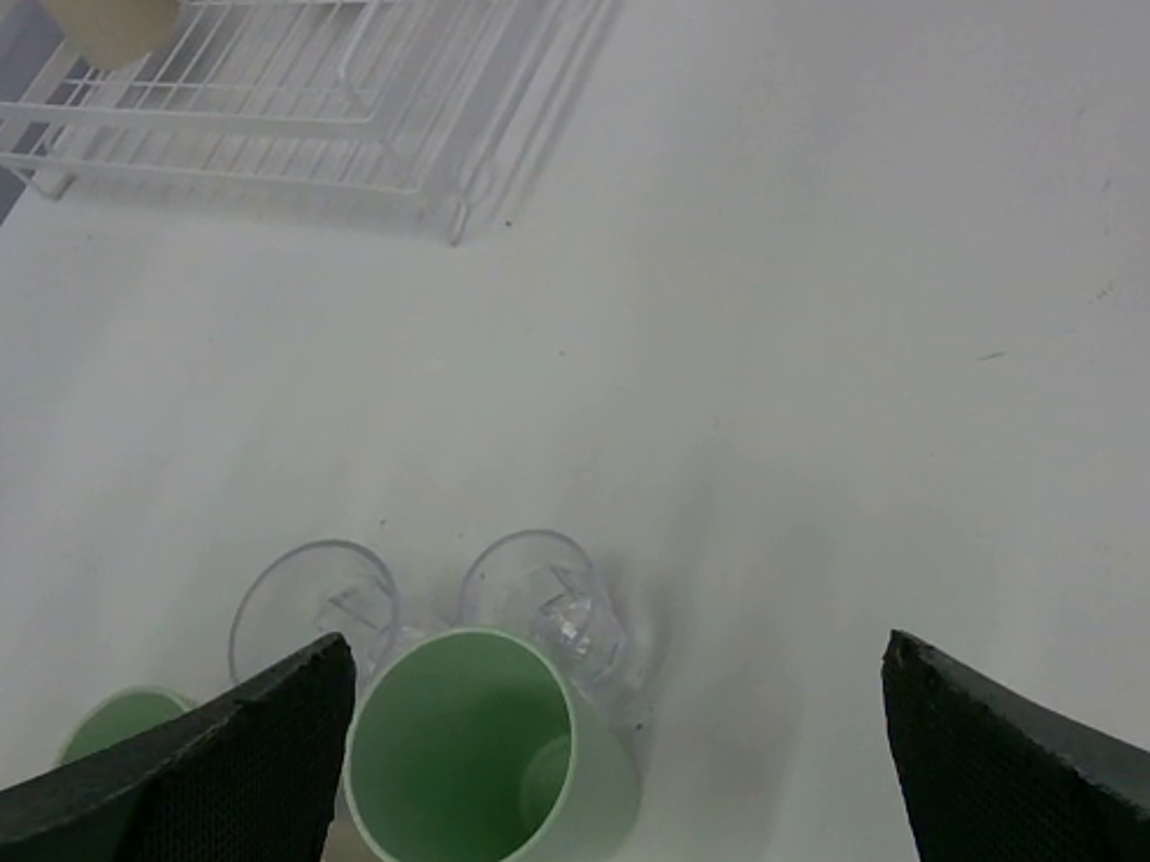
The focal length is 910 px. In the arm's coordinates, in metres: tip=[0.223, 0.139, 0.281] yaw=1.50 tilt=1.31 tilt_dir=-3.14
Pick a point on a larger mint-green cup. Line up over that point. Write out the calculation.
Larger mint-green cup: at (486, 770)
Going straight down, the gripper lands at: (799, 830)
Gap right in the picture ≈ -0.129 m
Gap up in the picture ≈ 0.027 m
Picture right, in the arm's axes = (cos(yaw), sin(yaw)) = (cos(1.50), sin(1.50)) = (0.071, 0.997)
Picture up, in the arm's axes = (-sin(yaw), cos(yaw)) = (-0.997, 0.071)
Move = gap right × picture right + gap up × picture up = -0.129 × (0.071, 0.997) + 0.027 × (-0.997, 0.071) = (-0.036, -0.127) m
New position = tip + move = (0.223, 0.139) + (-0.036, -0.127) = (0.187, 0.012) m
Length of the move = √((-0.036)² + (-0.127)²) = 0.132 m
Lined up before the move (within 0.02 m)? 0.132 ≥ 0.02, so no
